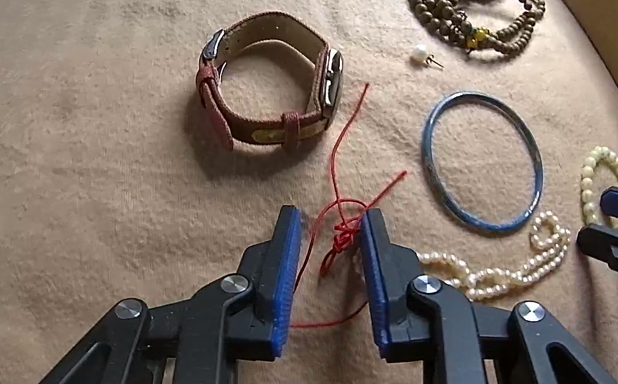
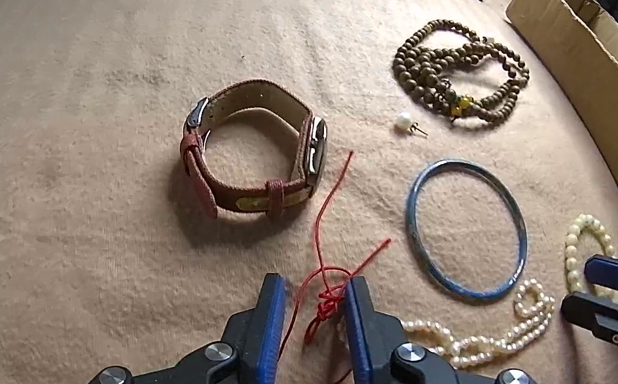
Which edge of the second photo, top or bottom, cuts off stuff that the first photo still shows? Bottom.
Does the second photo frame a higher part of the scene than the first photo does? Yes.
